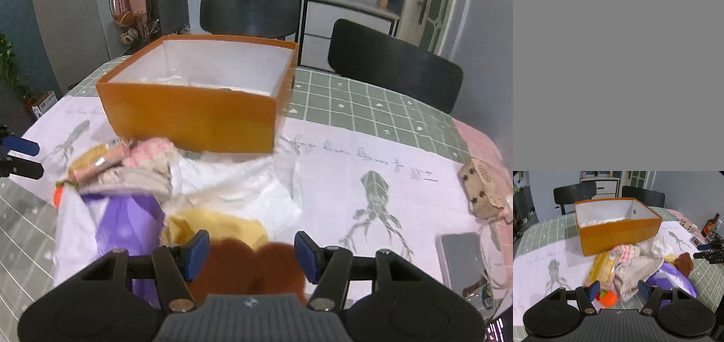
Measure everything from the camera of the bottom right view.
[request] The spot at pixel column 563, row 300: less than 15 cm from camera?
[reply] yes
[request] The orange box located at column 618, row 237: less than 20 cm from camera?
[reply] no
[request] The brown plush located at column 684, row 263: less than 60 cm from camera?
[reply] yes
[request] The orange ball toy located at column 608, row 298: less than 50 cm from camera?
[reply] yes
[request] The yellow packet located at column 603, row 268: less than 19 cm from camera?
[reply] no
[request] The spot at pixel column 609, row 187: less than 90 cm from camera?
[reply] no
